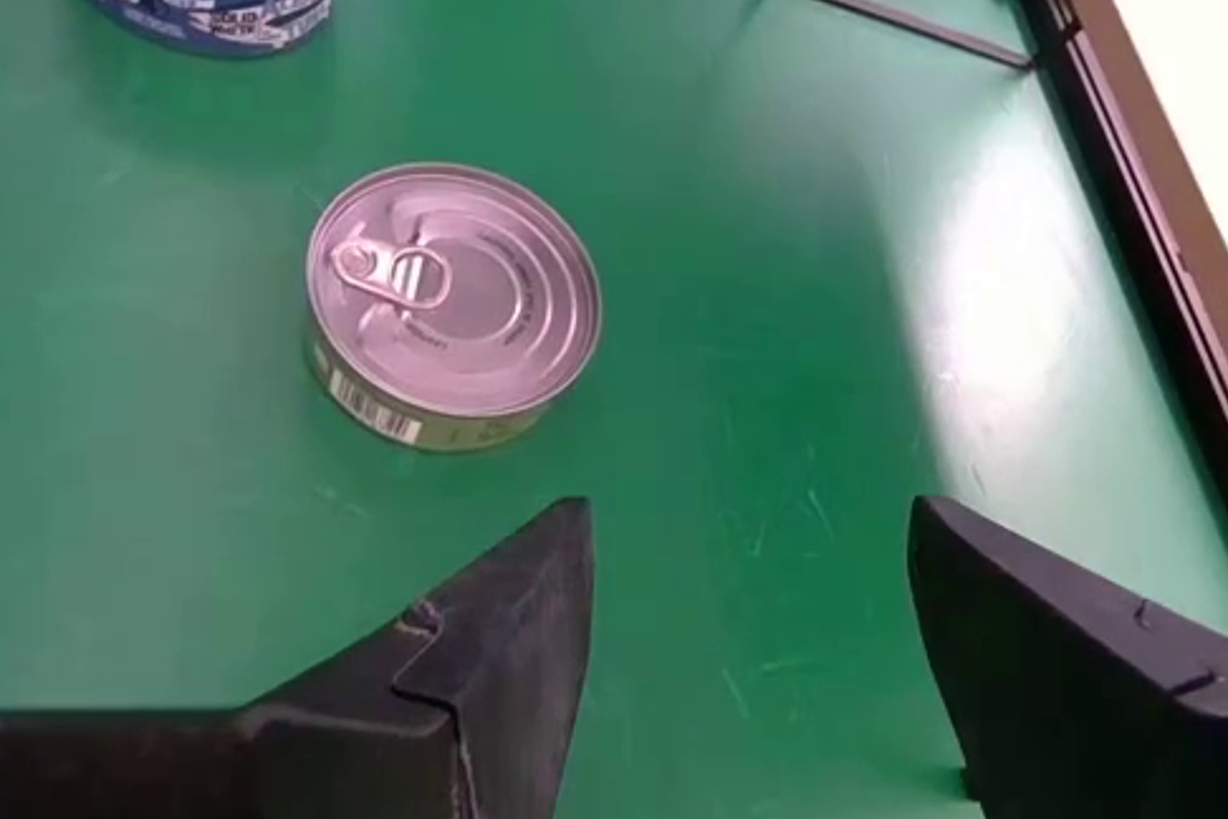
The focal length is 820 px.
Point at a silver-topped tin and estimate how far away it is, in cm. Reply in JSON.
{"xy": [451, 304], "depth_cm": 23.9}
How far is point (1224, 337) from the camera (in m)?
0.219
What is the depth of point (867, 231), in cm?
38.8
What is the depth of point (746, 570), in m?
0.281
